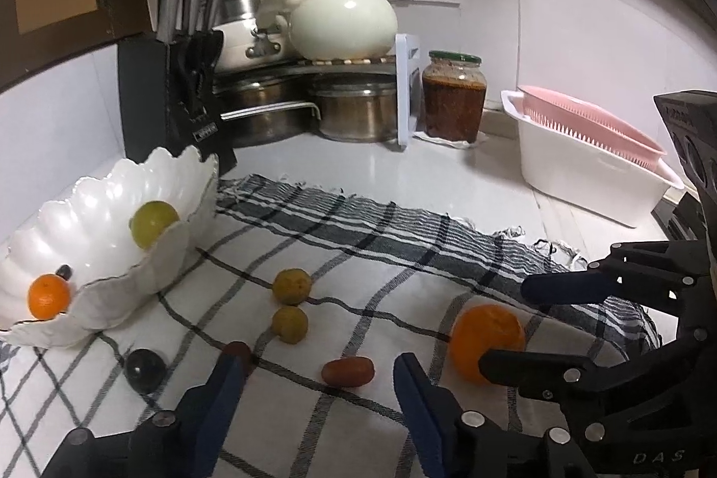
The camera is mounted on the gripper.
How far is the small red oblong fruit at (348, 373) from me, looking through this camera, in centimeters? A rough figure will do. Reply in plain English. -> Looking through the camera, the small red oblong fruit at (348, 373) is about 16 cm away.
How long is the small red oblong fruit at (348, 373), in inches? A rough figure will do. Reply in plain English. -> The object referred to as the small red oblong fruit at (348, 373) is roughly 1 in long.
